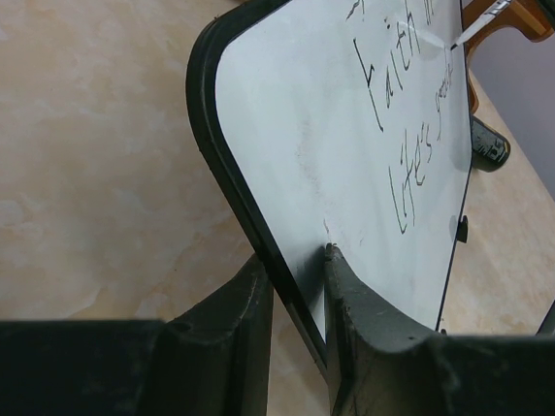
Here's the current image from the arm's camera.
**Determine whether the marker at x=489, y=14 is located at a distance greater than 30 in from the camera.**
no

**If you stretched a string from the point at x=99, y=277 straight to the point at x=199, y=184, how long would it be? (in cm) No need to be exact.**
10 cm

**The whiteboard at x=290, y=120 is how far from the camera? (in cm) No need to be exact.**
13 cm

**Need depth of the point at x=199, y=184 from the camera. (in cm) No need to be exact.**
29 cm

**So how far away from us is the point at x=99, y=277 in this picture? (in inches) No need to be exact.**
9 in

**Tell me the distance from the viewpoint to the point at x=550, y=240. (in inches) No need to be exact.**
24 in

